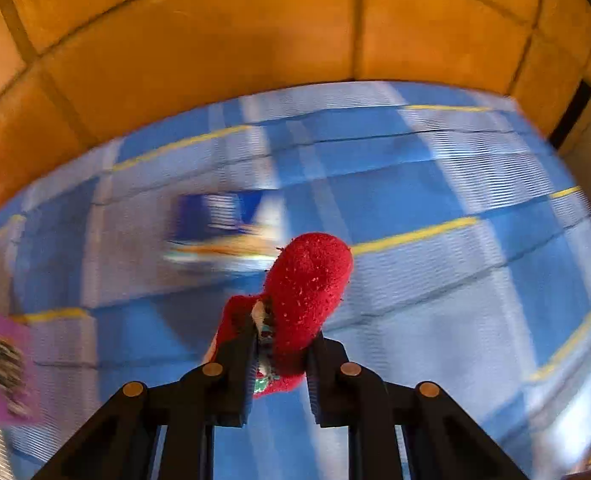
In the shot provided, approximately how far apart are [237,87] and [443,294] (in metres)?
0.329

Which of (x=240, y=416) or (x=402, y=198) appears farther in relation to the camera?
(x=402, y=198)

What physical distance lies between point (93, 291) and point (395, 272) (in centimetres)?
24.4

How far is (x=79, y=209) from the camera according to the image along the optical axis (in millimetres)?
213

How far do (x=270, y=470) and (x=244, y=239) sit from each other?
15.2 centimetres

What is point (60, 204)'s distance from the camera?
21.9 cm

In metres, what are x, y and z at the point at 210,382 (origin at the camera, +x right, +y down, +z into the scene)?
(-0.024, 0.041, 0.065)

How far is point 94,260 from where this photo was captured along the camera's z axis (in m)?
0.185

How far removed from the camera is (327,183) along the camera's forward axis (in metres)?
0.212

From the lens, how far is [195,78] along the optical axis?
0.876ft

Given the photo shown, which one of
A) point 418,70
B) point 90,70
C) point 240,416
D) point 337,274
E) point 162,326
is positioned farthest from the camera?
point 418,70

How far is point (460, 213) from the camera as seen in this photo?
7.80 inches

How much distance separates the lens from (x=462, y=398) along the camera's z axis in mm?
129

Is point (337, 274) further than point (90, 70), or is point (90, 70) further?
point (90, 70)

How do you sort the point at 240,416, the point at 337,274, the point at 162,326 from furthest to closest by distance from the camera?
the point at 162,326
the point at 337,274
the point at 240,416

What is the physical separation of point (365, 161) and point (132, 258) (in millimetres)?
218

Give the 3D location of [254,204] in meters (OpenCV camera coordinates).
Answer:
(-0.028, -0.024, 0.176)

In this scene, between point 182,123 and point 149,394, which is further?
point 182,123

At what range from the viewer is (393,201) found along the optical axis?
20.4 cm

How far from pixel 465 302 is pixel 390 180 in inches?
4.68

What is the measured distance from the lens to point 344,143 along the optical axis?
0.772 ft

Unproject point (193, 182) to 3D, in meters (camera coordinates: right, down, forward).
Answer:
(-0.091, -0.052, 0.219)

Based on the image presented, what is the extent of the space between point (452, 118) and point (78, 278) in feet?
1.475
